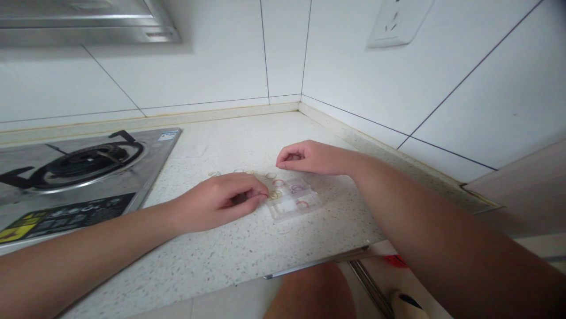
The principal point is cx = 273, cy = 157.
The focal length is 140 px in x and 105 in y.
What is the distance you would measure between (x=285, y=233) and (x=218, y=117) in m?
0.537

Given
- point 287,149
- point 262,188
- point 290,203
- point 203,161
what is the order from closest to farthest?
point 262,188 → point 290,203 → point 287,149 → point 203,161

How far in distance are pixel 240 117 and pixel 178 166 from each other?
0.343 meters

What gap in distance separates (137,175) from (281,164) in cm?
30.5

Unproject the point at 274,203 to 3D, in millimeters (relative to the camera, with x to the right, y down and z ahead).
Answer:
(1, 96, 219)

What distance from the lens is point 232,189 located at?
6.61 inches

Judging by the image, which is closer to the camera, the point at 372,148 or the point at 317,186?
the point at 317,186

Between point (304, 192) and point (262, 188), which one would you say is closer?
point (262, 188)

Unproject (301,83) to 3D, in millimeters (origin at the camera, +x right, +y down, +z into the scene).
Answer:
(107, -377, 529)

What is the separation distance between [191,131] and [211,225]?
16.72 inches

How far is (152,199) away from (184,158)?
0.135 meters

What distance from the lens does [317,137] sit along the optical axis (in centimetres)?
39.0

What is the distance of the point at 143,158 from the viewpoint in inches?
13.00

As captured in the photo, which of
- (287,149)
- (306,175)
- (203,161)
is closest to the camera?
(287,149)

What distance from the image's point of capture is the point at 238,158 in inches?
12.80

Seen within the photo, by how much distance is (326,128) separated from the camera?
42.3 cm

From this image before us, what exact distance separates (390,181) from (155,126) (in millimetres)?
694

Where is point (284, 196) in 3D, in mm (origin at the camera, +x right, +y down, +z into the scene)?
(18, 86, 228)

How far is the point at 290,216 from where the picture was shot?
20.1cm

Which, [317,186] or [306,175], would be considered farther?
[306,175]

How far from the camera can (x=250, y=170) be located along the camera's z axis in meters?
0.288

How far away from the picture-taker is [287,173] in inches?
10.91

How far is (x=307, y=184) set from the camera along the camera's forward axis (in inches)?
9.81
